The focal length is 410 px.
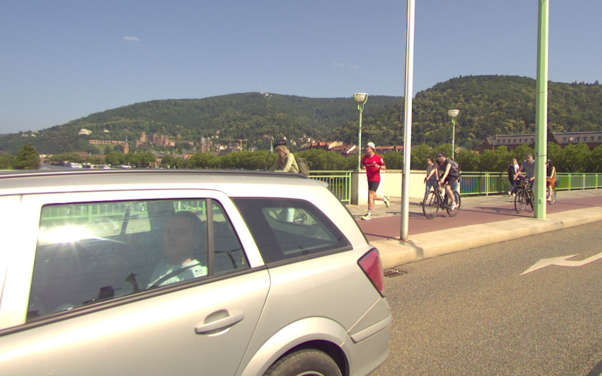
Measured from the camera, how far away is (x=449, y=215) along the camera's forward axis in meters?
10.8

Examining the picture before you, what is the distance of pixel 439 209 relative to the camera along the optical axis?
34.9 feet

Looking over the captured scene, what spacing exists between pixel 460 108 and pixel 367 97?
203 inches

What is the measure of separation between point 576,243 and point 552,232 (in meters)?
1.42

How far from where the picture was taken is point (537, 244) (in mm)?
8275

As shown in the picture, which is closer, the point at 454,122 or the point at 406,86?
the point at 406,86

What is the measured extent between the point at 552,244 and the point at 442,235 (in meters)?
2.39

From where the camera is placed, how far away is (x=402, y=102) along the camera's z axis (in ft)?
24.3

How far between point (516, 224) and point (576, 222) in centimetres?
297

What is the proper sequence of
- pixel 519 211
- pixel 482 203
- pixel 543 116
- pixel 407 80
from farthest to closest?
1. pixel 482 203
2. pixel 519 211
3. pixel 543 116
4. pixel 407 80

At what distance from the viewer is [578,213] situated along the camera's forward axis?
480 inches

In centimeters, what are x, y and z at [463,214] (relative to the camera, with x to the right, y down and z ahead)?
(454, 70, 1123)

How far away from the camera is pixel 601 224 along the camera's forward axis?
1126cm

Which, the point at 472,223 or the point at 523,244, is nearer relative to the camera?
the point at 523,244

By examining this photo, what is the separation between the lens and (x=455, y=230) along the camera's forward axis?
338 inches

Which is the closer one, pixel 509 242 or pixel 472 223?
pixel 509 242

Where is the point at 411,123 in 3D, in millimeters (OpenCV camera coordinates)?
(2090, -1146, 7500)

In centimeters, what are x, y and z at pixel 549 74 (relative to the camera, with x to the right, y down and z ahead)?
(694, -302, 1098)

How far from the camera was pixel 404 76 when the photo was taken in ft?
24.5

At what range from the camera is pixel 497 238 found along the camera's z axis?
8.51 metres

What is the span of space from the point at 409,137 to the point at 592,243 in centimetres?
468

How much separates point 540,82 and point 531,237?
461 centimetres

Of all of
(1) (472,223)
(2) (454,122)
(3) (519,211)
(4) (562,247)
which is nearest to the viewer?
(4) (562,247)
